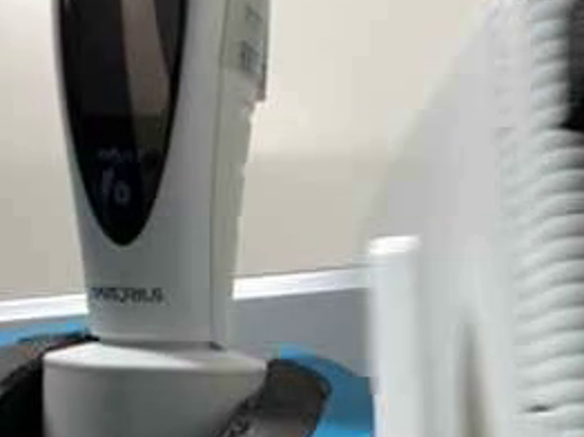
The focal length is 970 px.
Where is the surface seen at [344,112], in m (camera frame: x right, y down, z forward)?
(0.062, -0.125, 1.161)

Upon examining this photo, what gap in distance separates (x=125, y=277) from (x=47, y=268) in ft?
3.567

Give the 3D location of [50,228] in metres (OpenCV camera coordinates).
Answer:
(-0.273, 0.014, 1.196)

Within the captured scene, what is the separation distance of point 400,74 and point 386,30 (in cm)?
5.6

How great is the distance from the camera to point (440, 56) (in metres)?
1.148

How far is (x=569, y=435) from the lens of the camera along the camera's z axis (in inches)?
11.34

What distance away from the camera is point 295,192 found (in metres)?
1.144

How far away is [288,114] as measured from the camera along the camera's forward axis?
117.5 centimetres

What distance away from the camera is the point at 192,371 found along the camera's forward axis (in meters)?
0.120

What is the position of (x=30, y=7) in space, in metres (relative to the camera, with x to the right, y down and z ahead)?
(-0.308, -0.252, 1.284)

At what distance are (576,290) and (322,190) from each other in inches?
33.30

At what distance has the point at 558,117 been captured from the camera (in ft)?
1.020

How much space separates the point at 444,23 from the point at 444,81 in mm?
745

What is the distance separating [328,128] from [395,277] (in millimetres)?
793

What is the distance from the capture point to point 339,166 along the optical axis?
45.00 inches

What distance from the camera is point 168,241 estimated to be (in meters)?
0.123

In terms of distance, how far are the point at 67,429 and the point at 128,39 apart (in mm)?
47

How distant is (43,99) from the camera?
1.247 meters
